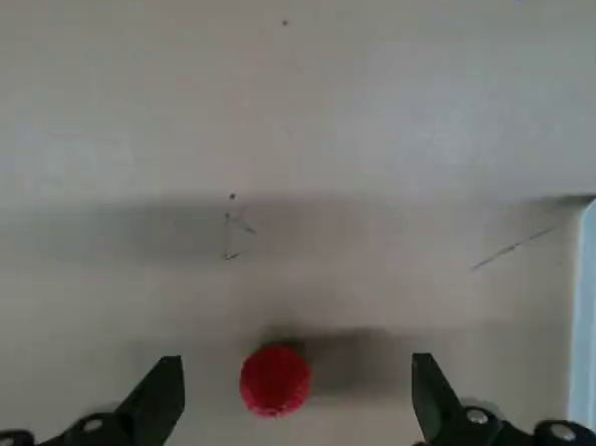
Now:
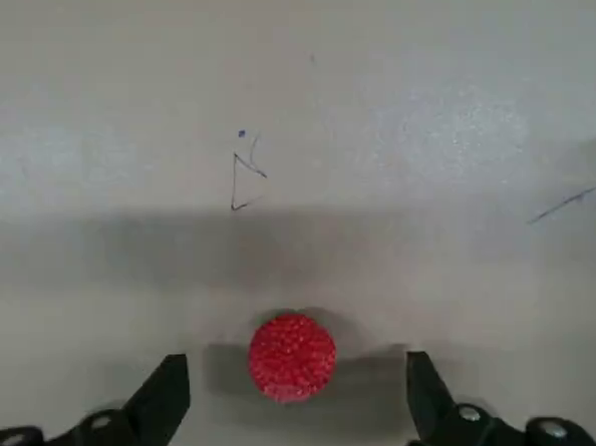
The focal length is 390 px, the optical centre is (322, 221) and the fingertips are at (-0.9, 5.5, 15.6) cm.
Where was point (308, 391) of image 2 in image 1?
[288, 410]
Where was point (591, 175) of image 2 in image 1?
[522, 230]
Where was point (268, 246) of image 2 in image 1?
[255, 288]
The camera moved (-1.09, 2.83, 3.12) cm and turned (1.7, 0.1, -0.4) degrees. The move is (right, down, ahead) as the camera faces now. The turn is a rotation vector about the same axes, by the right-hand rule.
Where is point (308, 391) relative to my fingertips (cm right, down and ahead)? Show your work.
In image 1: (288, 410)
Lens distortion: small
Corrected for the turn = (288, 410) rotated by (-1.7, -0.1, 0.4) degrees = (285, 424)
Parallax in y = 424 - 391 = 33 px
Pixels from centre = 424 - 221 = 203 px
Depth = (focal length * move down - pixels from centre * move ahead) / parallax = (390 * 2.83 - 203 * 3.12) / 33 = (1103.7 - 633.36) / 33 = 470.34 / 33 = 14.3 cm
Right of the camera = (x - centre x) * depth / focal length = (308 - 322) * 14.3 / 390 = -0.5 cm
Down from the camera = (y - centre y) * depth / focal length = (391 - 221) * 14.3 / 390 = 6.2 cm
Offset = (right, down, depth) - fingertips = (-0.5, 6.2, 14.3) - (-0.9, 5.5, 15.6) = (0.4, 0.7, -1.3) cm
Is that point where the fingertips would close? yes
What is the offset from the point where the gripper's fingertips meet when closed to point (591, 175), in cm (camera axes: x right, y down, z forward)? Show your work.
In image 1: (522, 230)
Lens distortion: small
Corrected for the turn = (522, 230) rotated by (-1.7, -0.1, 0.4) degrees = (521, 243)
Parallax in x = 521 - 591 = -70 px
Pixels from centre = 521 - 322 = 199 px
Depth = (focal length * move right - pixels from centre * move ahead) / parallax = (390 * (-1.09) - 199 * 3.12) / (-70) = (-425.1 - 620.88) / (-70) = -1045.98 / (-70) = 14.9 cm
Right of the camera ≈ 10.4 cm
Down from the camera ≈ -1.8 cm
Offset = (right, down, depth) - fingertips = (10.4, -1.8, 14.9) - (-0.9, 5.5, 15.6) = (11.3, -7.3, -0.7) cm
Is that point where the fingertips would close? no
